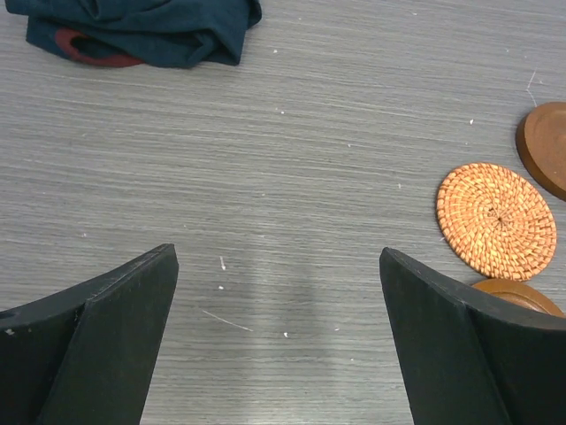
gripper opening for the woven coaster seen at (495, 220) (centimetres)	10.7
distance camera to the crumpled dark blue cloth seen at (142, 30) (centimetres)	28.6
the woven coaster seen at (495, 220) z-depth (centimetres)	28.9
